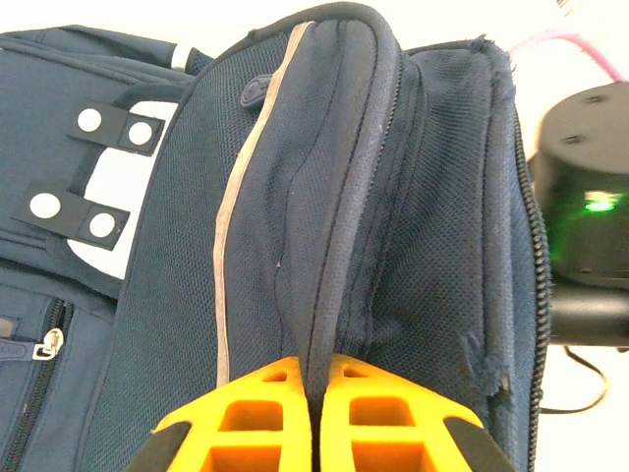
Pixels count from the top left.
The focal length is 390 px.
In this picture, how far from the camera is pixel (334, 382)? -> 0.076 m
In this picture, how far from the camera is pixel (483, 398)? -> 0.079 m
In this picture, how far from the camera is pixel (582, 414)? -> 0.397 m
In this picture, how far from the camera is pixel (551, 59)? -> 0.560 m
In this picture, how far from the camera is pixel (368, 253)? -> 0.098 m
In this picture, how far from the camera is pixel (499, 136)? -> 0.087 m
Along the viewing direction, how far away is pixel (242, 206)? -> 0.122 m
